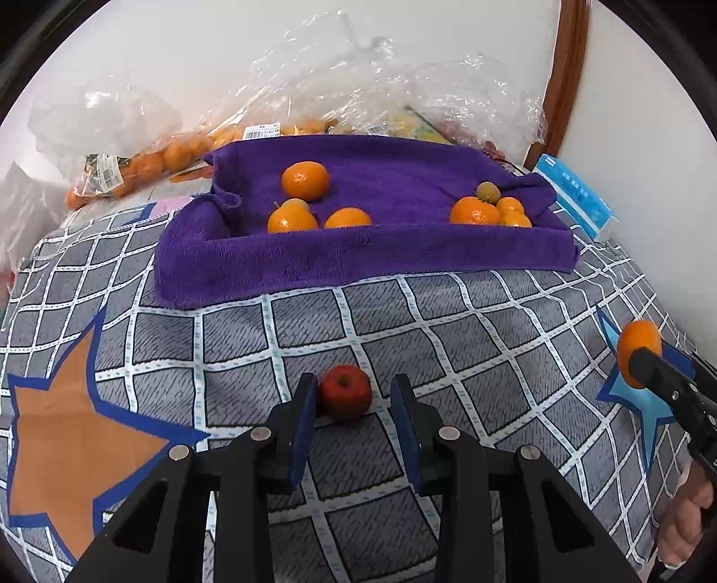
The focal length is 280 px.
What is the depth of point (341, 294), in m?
0.161
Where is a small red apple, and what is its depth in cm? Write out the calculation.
Location: (344, 387)
Edges: (345, 365), (345, 419)
Apparent size = 419 − 365 = 54 px
True size ≈ 2.3 cm
Distance from the camera = focal length × true size / apparent size = 280 × 2.3 / 54 = 11.9 cm
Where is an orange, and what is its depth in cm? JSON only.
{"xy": [304, 180], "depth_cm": 20.7}
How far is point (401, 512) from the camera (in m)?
0.086
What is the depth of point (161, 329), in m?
0.124
